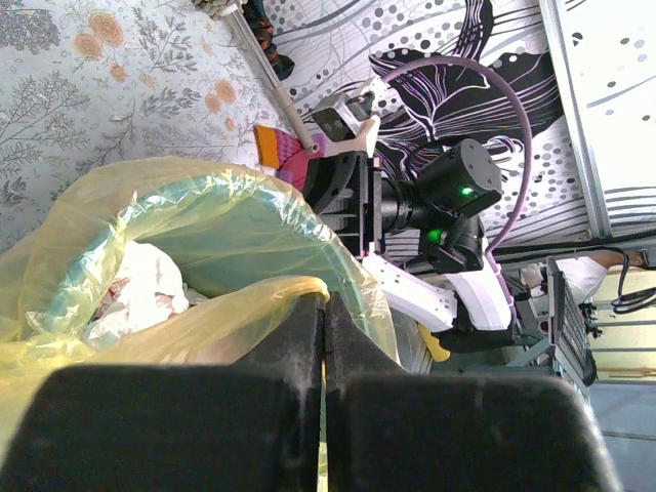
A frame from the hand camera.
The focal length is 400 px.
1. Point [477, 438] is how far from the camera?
3.1 cm
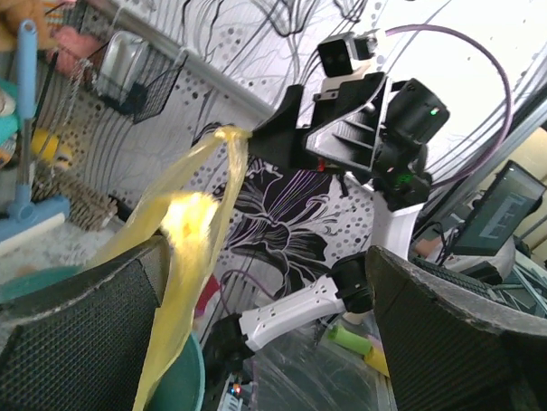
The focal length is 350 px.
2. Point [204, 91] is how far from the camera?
82.3 cm
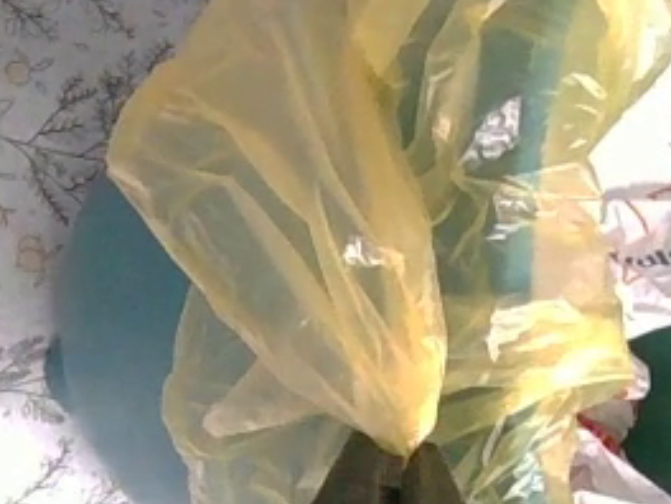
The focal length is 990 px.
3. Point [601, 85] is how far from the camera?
16.1 cm
